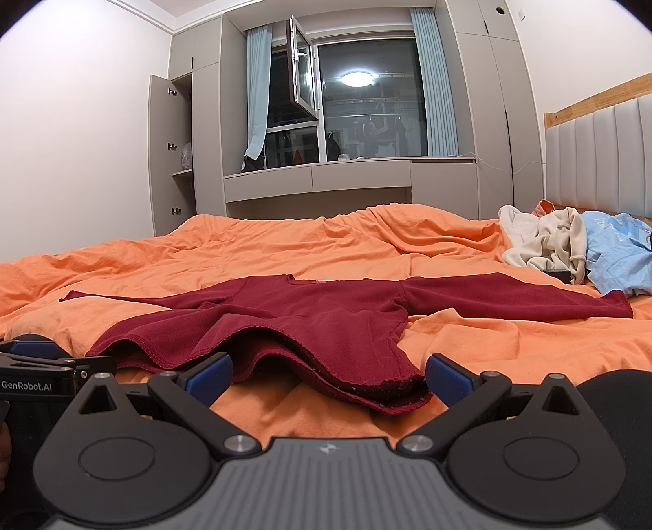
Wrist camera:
Range to the spot at pixel (346, 40)?
Options: 4.13 m | 1.22 m | 2.24 m
2.24 m
Compute the depth of the spot at pixel (293, 35) in camera coordinates.
Options: 1.82 m | 1.23 m
1.82 m
Distance of the spot at pixel (227, 259) from camera < 0.5 m?
Options: No | Yes
No
Let me know the depth of the spot at pixel (578, 294).
Options: 0.42 m | 1.93 m | 0.89 m
0.42 m
distance the spot at pixel (220, 271) and the spot at pixel (193, 173)
Options: 0.20 m | 0.40 m | 0.81 m | 1.65 m
1.65 m
Distance of the spot at pixel (220, 271) from camera < 0.6 m?
Options: No | Yes
No
